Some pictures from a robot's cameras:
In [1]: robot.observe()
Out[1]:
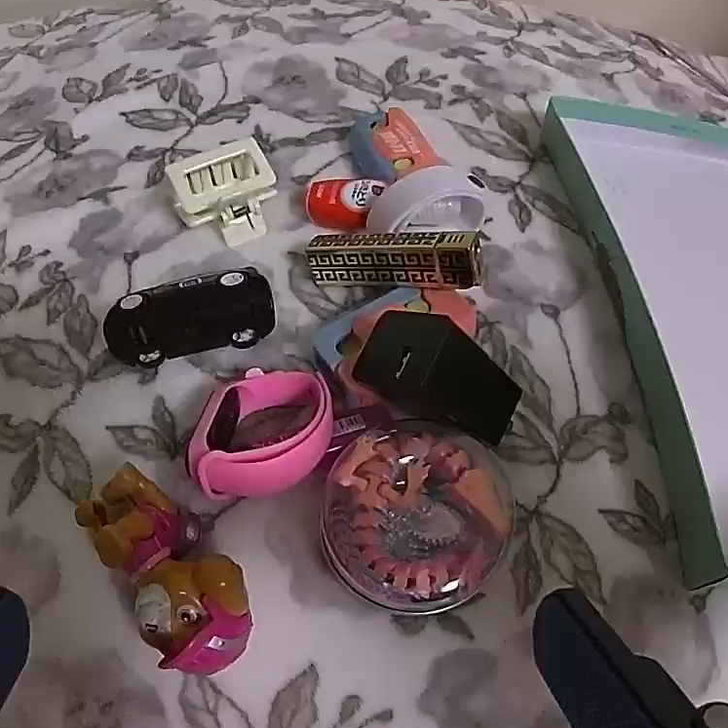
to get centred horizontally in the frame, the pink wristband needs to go right.
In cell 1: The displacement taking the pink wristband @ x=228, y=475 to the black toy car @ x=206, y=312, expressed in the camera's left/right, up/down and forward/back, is 13 mm left, 64 mm up and 43 mm forward.
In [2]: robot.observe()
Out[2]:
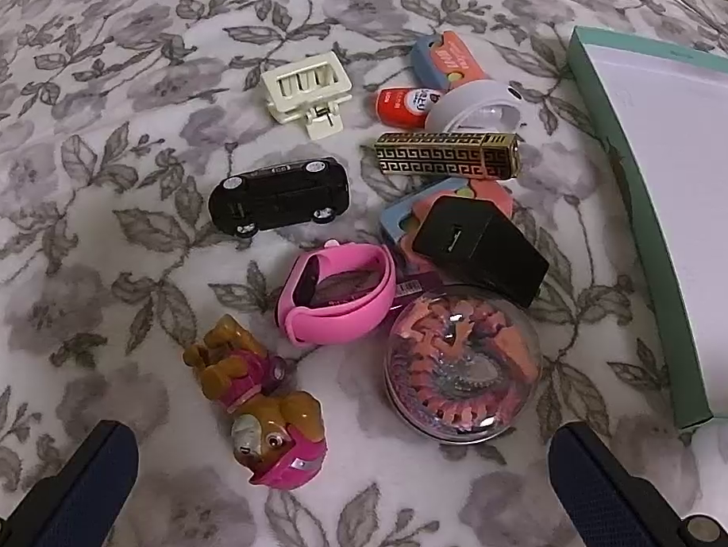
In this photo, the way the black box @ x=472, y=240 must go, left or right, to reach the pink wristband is left.
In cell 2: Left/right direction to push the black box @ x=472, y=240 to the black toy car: left.
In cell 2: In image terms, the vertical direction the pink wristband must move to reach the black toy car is up.
